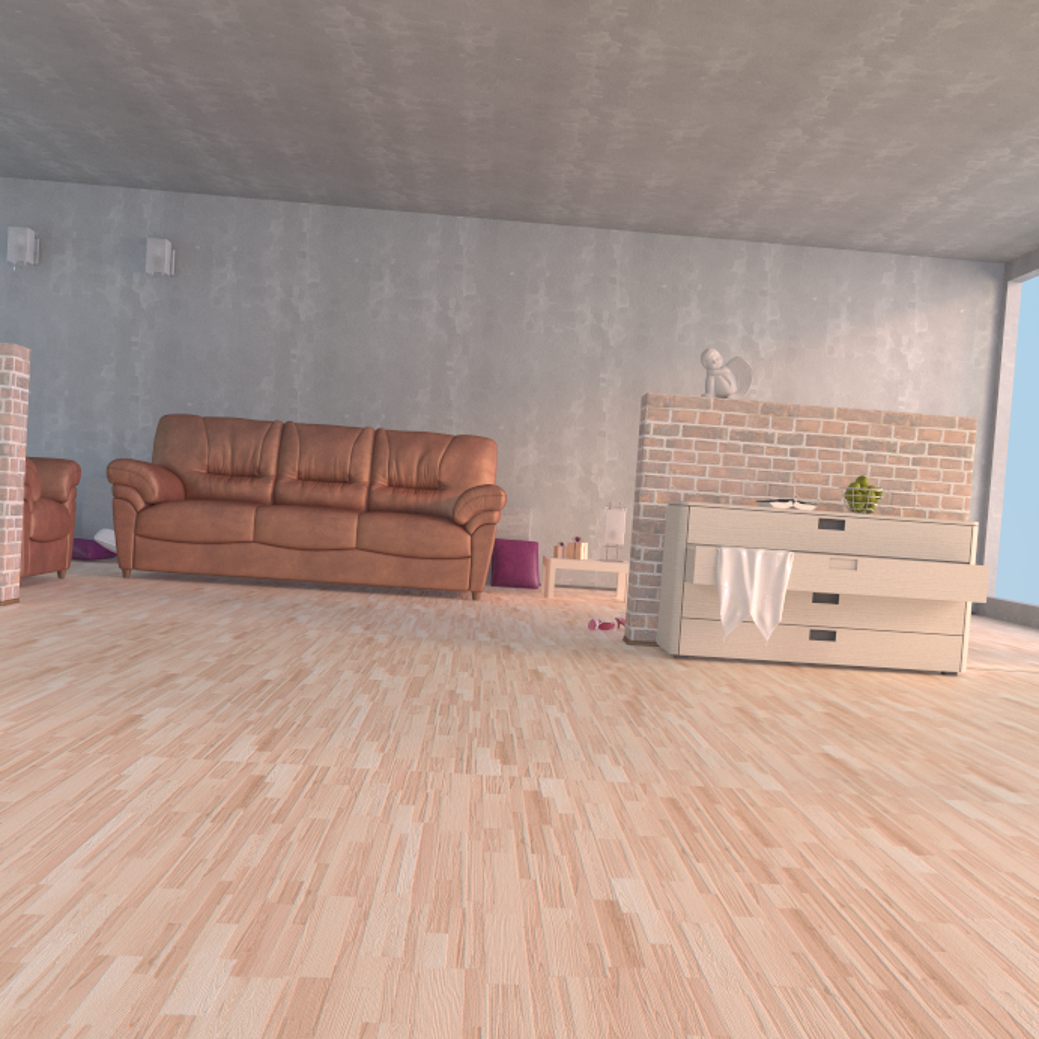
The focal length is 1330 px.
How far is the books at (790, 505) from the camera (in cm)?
533.2
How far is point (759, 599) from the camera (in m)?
4.917
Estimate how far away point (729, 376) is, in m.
5.595
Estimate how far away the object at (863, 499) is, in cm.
541.6
